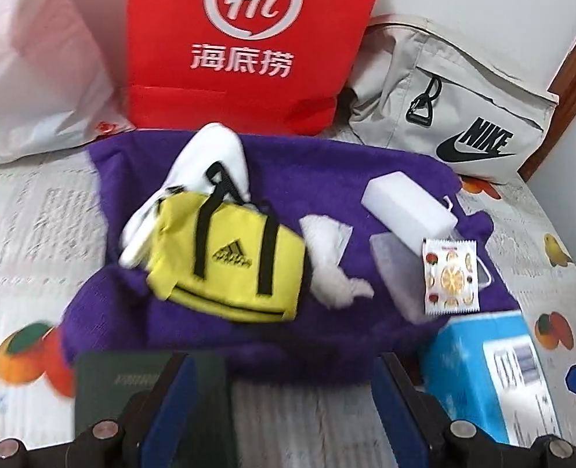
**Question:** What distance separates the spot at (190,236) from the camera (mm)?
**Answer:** approx. 216 mm

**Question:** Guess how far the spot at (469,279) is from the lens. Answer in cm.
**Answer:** approx. 29.1 cm

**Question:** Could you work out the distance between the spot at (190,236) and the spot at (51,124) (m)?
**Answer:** approx. 0.195 m

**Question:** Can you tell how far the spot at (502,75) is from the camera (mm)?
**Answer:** approx. 372 mm

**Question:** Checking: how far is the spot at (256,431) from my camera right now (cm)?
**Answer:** approx. 19.9 cm

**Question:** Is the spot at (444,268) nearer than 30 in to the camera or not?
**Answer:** yep

